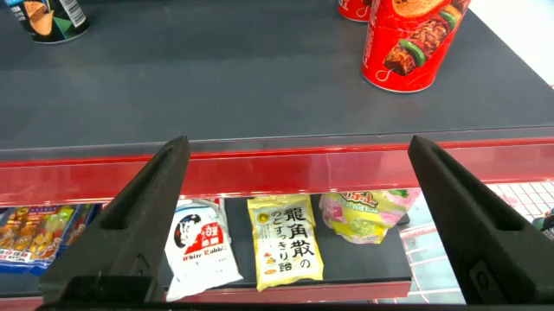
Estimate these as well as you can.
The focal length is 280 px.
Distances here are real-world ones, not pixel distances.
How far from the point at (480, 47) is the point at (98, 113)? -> roughly 37 centimeters
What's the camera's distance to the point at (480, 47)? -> Depth: 29 centimeters.
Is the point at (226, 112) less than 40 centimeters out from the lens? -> yes
